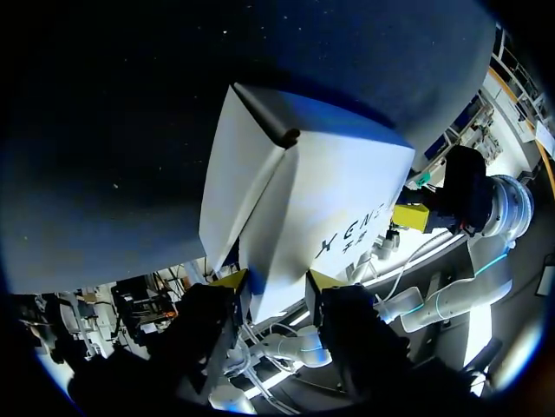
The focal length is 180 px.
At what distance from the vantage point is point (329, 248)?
0.431ft

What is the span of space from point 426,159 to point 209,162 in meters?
4.566

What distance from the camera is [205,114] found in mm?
69

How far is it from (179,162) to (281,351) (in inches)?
36.17

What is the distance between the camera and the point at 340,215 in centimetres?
10.9

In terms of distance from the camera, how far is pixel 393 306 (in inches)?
18.21

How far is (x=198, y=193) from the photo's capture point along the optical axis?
0.114m

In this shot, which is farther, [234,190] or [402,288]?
[402,288]

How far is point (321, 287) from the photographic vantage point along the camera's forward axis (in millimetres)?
91

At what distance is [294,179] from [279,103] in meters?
0.029

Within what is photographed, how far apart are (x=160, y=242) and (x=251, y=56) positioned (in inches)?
6.32

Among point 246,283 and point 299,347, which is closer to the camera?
point 246,283

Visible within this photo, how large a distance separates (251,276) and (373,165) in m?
0.102

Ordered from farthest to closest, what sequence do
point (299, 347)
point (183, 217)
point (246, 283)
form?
point (299, 347), point (183, 217), point (246, 283)

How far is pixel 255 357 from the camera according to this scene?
0.777m

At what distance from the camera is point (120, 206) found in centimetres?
7.9

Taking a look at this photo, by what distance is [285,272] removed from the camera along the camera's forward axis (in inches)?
4.08

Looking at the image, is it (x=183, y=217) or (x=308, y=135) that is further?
(x=183, y=217)

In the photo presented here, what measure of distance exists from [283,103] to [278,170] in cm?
2.6

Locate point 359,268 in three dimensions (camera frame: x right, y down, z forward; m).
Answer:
(0.671, 0.539, 1.359)

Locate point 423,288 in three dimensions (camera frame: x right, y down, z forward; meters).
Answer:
(3.674, 2.151, 3.196)

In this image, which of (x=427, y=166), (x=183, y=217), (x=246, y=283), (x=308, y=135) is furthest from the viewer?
(x=427, y=166)

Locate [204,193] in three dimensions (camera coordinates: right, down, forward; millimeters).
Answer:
(-50, -7, 115)
